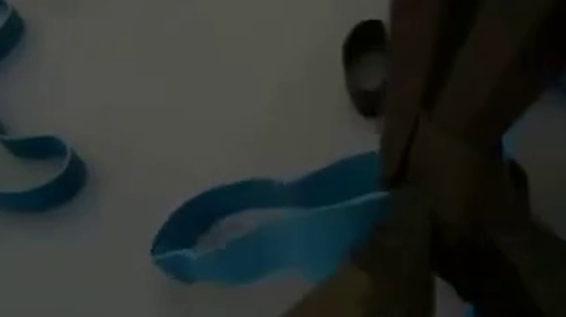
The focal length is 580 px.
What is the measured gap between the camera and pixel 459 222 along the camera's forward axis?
10.2 centimetres

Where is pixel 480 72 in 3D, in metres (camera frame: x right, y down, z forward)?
(0.038, -0.017, 0.108)

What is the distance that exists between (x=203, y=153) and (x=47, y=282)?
0.082 m

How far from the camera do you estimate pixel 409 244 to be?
0.079 metres

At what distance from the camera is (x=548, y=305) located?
0.202 ft

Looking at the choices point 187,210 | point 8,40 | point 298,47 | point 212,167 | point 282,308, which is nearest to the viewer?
point 282,308

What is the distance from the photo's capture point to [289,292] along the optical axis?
23.0 centimetres

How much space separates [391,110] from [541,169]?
0.146 metres

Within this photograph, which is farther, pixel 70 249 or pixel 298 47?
pixel 298 47

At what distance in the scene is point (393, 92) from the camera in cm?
11.7

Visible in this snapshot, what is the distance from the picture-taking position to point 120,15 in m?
0.389

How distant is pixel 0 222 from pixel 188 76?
112 millimetres

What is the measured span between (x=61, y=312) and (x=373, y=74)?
6.47 inches

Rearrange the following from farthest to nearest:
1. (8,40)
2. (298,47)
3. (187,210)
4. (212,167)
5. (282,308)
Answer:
(8,40)
(298,47)
(212,167)
(187,210)
(282,308)

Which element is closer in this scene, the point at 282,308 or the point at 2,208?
the point at 282,308

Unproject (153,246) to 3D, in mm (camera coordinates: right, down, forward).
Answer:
(-51, 35, 255)

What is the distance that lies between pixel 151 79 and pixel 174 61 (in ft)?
0.054

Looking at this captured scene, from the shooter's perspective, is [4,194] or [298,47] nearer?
[4,194]

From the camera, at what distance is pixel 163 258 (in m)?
0.242

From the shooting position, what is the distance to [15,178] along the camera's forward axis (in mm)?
309

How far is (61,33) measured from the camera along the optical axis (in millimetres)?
390

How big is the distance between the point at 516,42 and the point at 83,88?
0.287m

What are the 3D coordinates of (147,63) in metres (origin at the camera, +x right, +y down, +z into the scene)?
(-0.075, -0.055, 0.349)
